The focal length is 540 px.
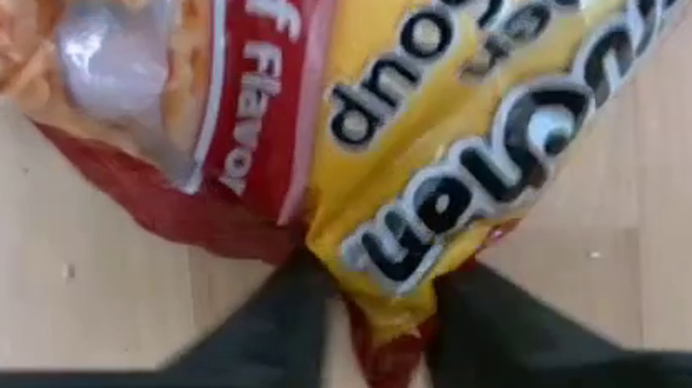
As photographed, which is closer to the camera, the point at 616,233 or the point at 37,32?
the point at 37,32

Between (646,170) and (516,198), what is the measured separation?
45mm

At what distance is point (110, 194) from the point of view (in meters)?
0.095

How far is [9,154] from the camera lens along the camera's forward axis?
9.9 centimetres

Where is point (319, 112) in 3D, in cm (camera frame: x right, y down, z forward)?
(-0.4, -1.2, 7.7)

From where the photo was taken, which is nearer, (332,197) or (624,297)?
(332,197)

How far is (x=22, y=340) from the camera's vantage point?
10.3 centimetres

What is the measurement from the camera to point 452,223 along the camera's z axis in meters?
0.080

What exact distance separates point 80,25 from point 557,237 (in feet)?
0.304

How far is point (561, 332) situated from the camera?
0.219ft

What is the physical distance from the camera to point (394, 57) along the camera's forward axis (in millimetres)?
73

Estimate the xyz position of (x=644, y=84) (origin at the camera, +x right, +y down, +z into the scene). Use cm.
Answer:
(5.7, -2.1, 10.6)

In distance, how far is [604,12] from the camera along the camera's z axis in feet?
0.231

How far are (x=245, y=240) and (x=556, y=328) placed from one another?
0.053m

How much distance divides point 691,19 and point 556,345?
7.8 cm

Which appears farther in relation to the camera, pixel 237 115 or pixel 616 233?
pixel 616 233

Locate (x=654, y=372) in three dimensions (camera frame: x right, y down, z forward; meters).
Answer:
(0.023, 0.014, 0.043)

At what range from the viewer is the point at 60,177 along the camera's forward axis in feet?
0.329

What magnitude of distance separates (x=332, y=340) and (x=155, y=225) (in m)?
0.040

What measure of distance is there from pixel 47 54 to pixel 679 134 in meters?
0.114

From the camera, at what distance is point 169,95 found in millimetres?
81
